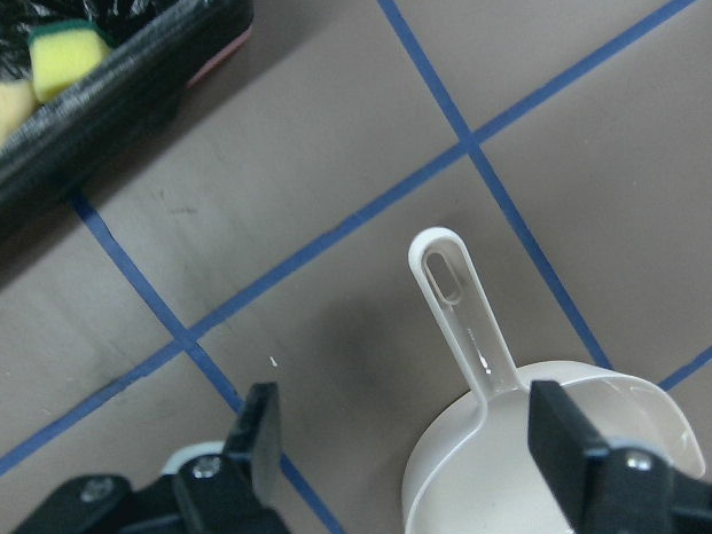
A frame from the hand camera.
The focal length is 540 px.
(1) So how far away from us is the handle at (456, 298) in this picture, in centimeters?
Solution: About 38.5 centimeters from the camera.
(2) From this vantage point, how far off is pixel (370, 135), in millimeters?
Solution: 364 millimeters, roughly.
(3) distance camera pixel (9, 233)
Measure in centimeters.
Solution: Its depth is about 32.0 centimeters.
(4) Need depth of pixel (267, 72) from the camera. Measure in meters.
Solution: Estimated at 0.352 meters.
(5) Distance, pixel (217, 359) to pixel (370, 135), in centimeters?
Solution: ~18.7 centimeters
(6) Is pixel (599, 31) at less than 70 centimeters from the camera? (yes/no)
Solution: yes
